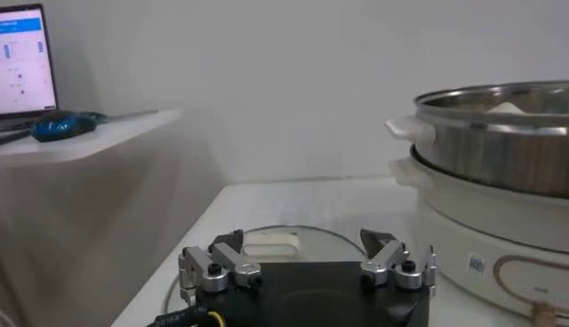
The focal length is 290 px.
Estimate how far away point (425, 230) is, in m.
0.391
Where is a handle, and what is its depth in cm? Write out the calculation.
Location: (407, 129)
Edges: (388, 130), (435, 130)
Size in pixels = 435 - 388 = 47 px
Physical size ≈ 5.4 cm
Distance = focal length * physical size / size in pixels = 290 * 5.4 / 47 = 33.3 cm
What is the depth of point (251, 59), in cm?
66.6
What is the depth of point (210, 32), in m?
0.656
